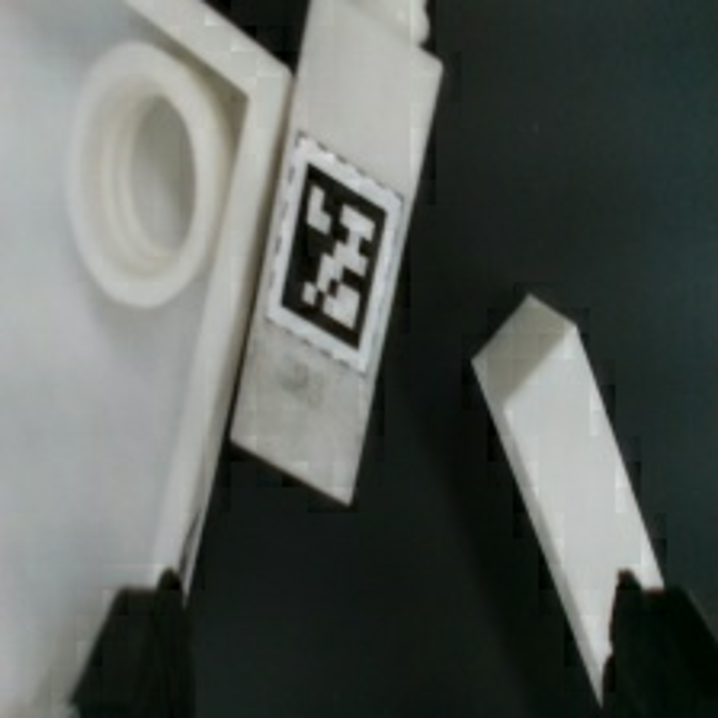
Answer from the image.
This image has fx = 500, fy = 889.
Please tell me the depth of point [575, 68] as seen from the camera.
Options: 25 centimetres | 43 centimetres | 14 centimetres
14 centimetres

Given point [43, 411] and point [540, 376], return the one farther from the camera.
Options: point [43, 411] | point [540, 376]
point [43, 411]

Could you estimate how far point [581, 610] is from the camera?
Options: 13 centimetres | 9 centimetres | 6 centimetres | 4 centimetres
13 centimetres

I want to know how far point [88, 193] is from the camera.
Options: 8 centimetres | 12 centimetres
12 centimetres

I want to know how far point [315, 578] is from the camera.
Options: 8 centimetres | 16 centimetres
16 centimetres

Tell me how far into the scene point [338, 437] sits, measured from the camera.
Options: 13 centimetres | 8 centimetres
13 centimetres

